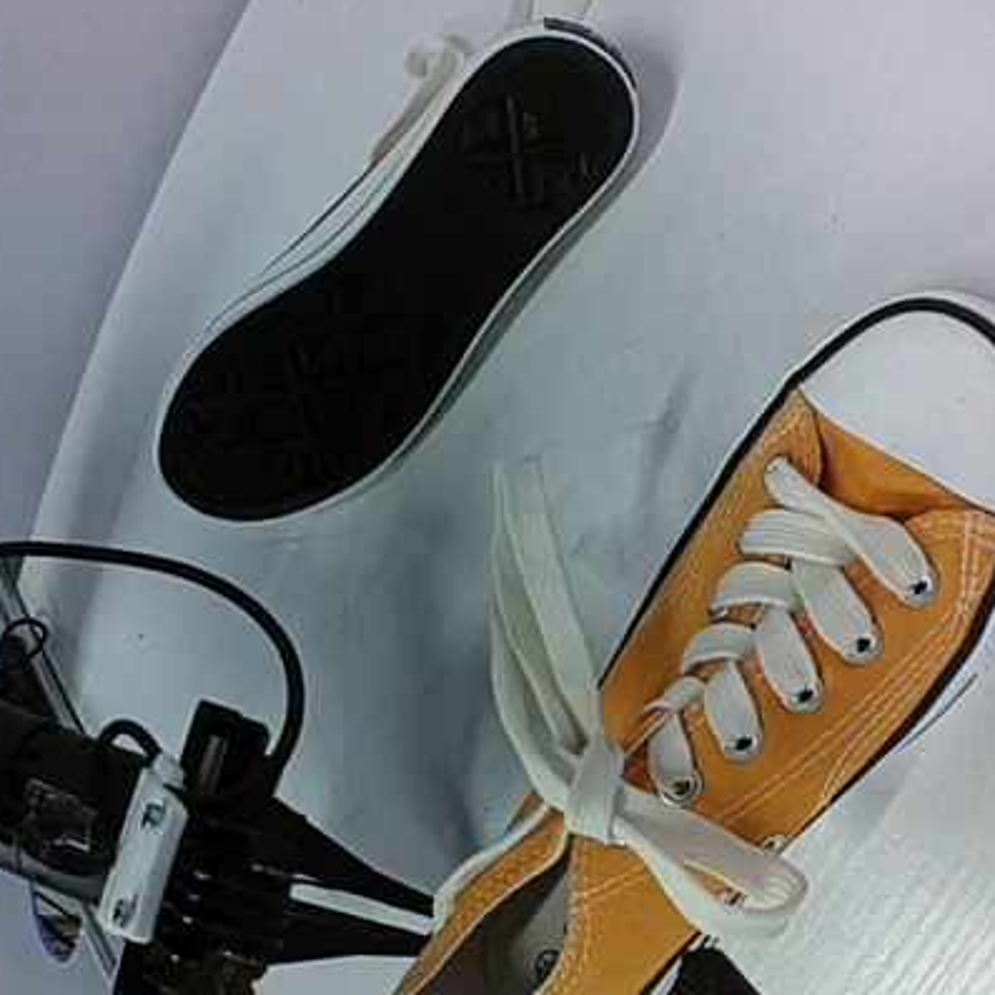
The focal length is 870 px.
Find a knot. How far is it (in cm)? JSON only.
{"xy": [597, 780], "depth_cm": 17.5}
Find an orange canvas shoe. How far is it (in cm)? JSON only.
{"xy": [853, 567], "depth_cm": 17.2}
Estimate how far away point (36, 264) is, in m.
0.579
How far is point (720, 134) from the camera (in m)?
0.265
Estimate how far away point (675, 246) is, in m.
0.273
